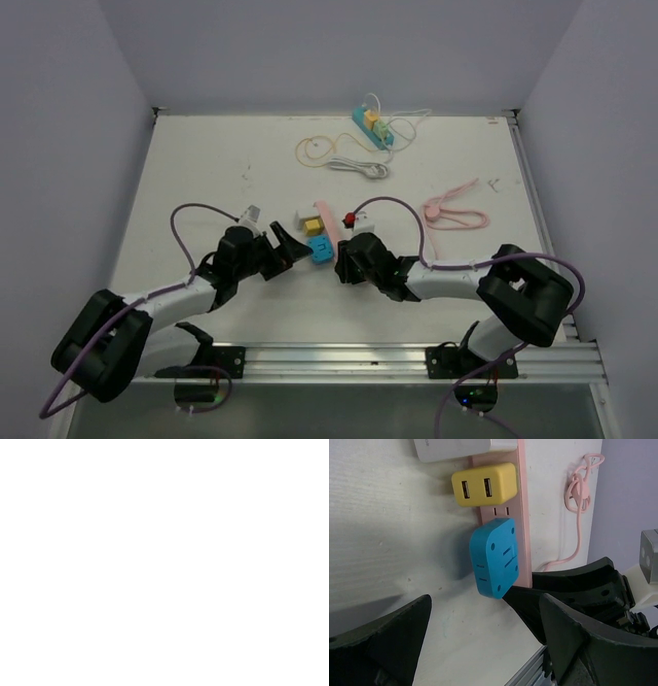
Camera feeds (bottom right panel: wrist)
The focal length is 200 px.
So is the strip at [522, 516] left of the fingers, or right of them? Right.
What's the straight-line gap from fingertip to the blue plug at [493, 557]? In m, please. 0.04 m.
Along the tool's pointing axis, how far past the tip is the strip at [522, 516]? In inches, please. 3 in.
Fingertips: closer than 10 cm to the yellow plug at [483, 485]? Yes.
